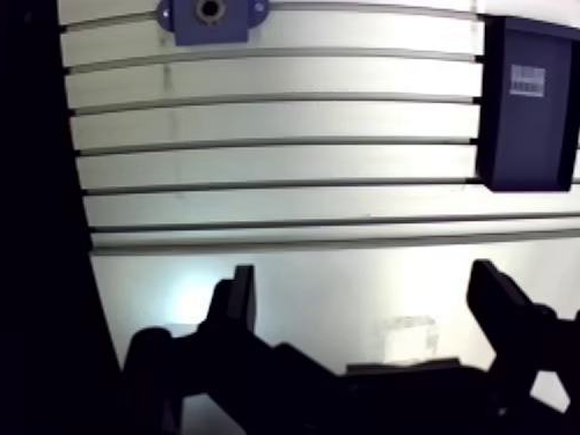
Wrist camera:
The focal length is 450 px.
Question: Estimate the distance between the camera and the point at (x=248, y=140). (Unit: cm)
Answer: 49.1 centimeters.

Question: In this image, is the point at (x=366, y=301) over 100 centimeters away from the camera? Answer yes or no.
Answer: No.

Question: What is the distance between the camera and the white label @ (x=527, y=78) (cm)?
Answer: 45.8 centimeters.

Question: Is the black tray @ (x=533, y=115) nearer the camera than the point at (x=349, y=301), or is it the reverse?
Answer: The black tray @ (x=533, y=115).

